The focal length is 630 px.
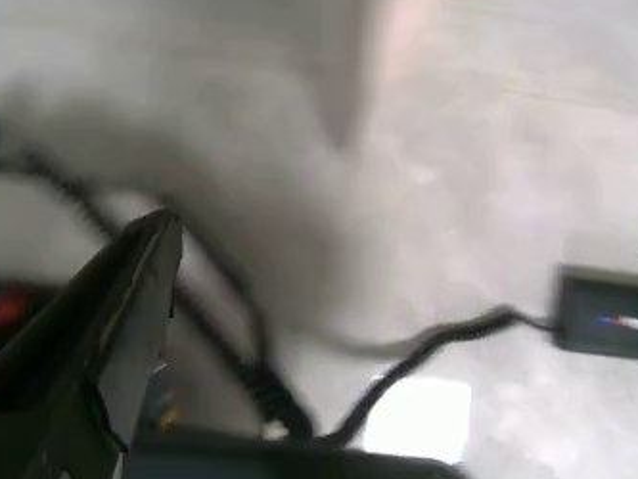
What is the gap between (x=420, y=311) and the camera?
2.741ft

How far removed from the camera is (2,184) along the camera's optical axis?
58.0cm

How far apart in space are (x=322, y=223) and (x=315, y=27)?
0.253m

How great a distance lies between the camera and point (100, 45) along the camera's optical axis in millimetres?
829

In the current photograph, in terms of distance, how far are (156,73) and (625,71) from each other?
62.5 cm

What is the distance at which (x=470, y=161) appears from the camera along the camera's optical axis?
0.822 m

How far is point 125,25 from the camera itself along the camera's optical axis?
2.714 feet

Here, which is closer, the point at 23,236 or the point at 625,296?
the point at 23,236

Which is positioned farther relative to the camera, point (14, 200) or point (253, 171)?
point (253, 171)

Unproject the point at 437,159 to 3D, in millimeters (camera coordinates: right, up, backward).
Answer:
(158, 106, -822)

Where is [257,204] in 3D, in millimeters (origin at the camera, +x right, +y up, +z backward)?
(-78, 46, -829)

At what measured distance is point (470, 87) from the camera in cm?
81.6

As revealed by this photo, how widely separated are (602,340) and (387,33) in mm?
496

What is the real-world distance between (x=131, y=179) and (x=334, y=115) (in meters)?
0.273

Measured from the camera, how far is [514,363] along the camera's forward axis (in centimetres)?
83.9

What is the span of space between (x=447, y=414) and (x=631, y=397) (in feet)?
0.851

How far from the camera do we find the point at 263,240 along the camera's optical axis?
2.732 ft

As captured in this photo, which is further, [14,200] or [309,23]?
[309,23]

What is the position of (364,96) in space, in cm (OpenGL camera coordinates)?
(6.1, 18.6, -81.7)

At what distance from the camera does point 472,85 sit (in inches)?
32.13

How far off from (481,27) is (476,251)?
299 millimetres
